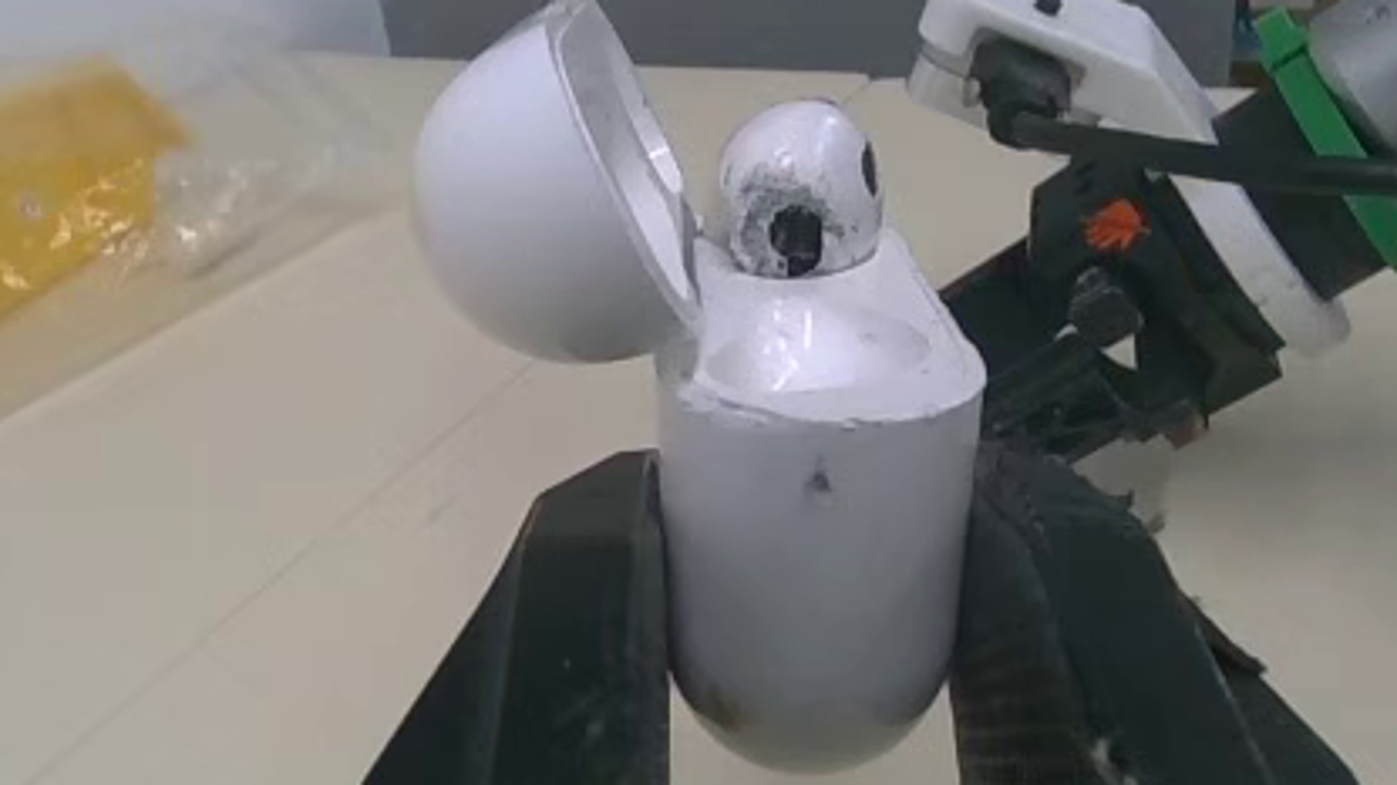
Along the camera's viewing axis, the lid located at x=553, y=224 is 3 inches out.
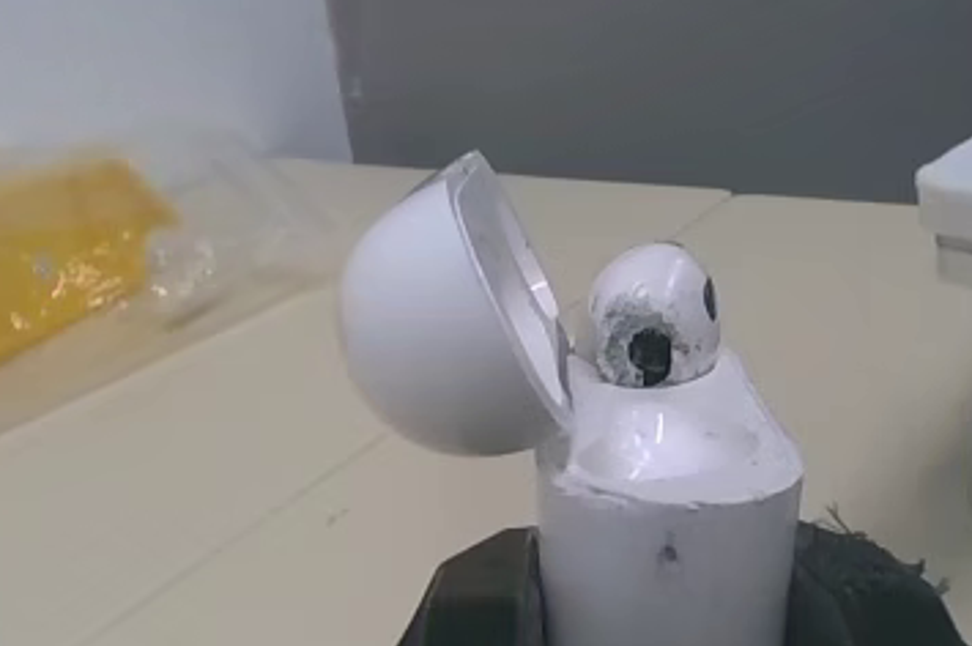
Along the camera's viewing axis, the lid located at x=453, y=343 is 3 inches out.
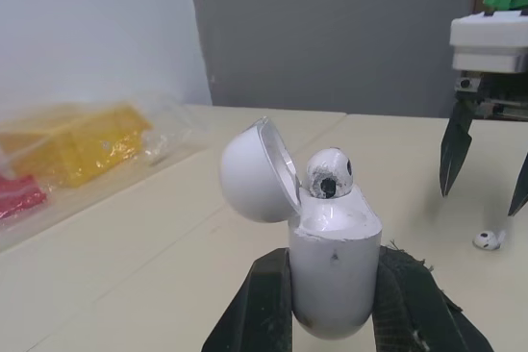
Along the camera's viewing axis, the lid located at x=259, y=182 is 3 inches out.
